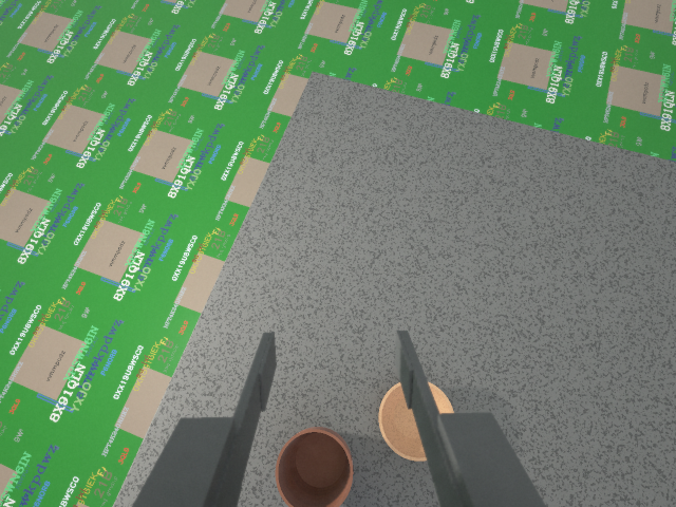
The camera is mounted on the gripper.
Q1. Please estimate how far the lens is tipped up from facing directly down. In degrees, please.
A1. approx. 18 degrees

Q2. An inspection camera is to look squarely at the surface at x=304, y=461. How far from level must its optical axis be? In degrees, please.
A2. approx. 90 degrees

